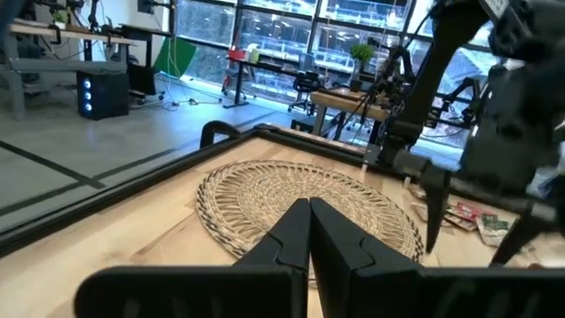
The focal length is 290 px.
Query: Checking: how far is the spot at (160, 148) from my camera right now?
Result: roughly 8.7 ft
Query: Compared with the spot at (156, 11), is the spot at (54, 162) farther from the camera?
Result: no
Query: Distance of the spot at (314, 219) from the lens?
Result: roughly 0.3 ft
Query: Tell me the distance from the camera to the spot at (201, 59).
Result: roughly 15.7 ft
